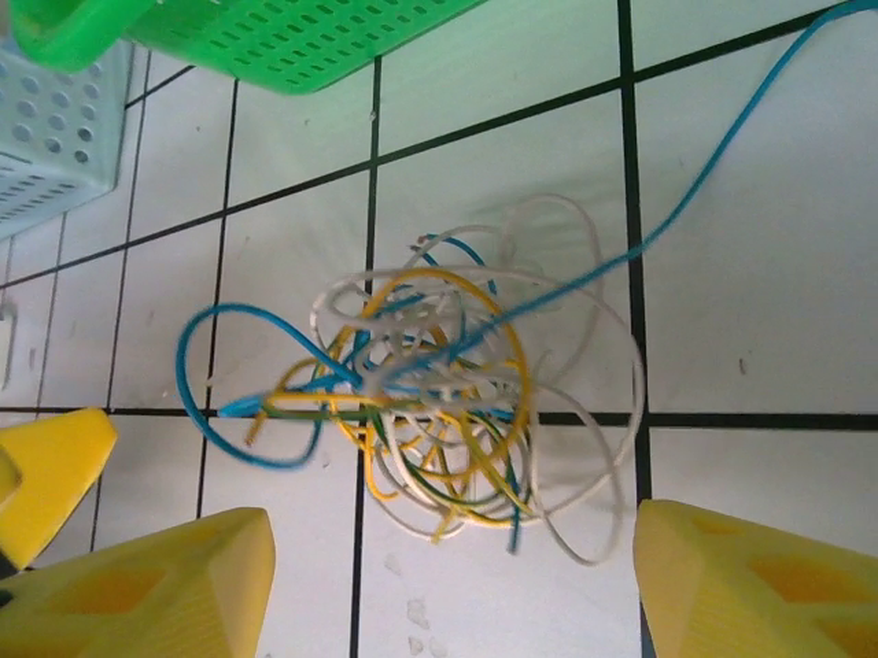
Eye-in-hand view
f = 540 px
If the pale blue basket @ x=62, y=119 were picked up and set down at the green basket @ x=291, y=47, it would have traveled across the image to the right.
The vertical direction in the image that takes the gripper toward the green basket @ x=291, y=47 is up.
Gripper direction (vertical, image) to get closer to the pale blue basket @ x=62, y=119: up.
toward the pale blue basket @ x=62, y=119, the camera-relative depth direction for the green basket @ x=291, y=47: farther
